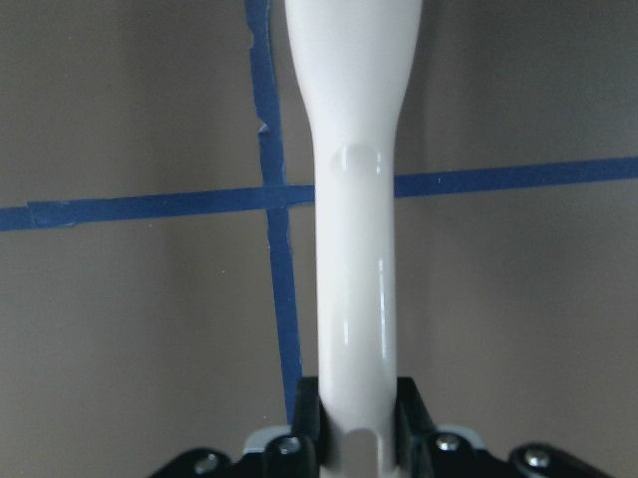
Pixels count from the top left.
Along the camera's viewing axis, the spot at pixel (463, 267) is 8.4 in out.
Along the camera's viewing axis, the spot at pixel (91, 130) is 7.2 in out.
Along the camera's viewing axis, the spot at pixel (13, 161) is 7.3 in out.
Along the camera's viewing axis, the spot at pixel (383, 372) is 5.5 in out.
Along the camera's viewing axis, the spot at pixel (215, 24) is 6.9 in out.
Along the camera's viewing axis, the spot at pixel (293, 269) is 8.2 in out.
